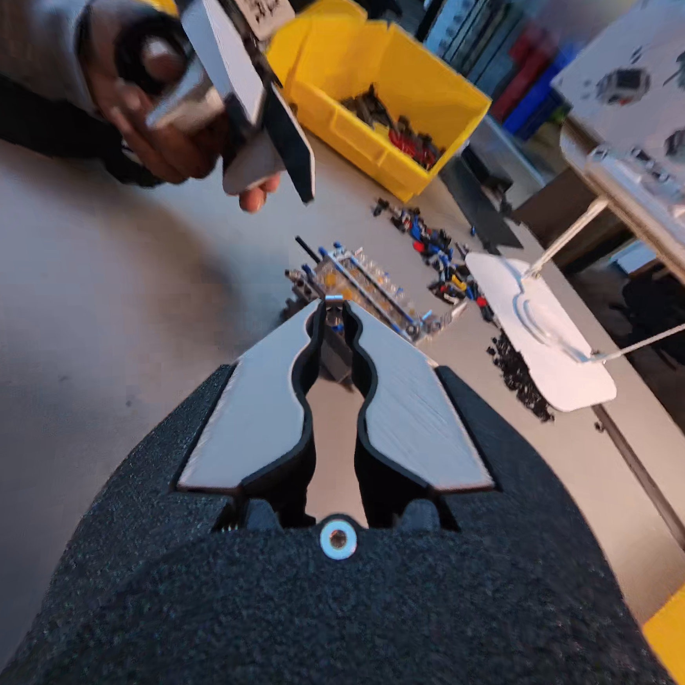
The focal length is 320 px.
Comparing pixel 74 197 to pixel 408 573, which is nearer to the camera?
pixel 408 573

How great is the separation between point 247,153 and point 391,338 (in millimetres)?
157

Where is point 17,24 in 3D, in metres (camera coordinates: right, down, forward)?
(-0.201, -0.196, 0.188)

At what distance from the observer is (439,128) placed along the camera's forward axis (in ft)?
1.892

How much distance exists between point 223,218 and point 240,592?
28.5 centimetres

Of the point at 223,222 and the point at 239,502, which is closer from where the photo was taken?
the point at 239,502

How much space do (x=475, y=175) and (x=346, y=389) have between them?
58.0 cm

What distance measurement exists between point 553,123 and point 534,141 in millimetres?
869

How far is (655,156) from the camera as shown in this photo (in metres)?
0.273

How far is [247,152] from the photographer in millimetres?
187

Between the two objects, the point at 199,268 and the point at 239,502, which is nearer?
the point at 239,502

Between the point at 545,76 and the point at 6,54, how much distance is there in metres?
5.572

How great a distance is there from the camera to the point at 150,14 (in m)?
0.165

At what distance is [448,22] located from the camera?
4593 millimetres

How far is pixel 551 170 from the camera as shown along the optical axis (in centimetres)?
410.7

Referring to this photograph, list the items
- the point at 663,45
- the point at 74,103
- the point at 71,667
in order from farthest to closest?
1. the point at 663,45
2. the point at 74,103
3. the point at 71,667

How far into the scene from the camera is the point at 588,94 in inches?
11.69

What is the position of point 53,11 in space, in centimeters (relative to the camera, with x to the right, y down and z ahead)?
(-17.2, -19.7, 18.2)

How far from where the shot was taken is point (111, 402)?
0.559 ft

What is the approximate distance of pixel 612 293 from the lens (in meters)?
2.753

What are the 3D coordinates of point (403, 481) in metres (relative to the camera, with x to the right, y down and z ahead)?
(0.013, 0.029, 0.067)

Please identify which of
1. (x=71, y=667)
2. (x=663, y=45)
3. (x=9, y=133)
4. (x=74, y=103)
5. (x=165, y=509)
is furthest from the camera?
(x=663, y=45)

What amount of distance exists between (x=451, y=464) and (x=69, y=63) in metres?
0.305
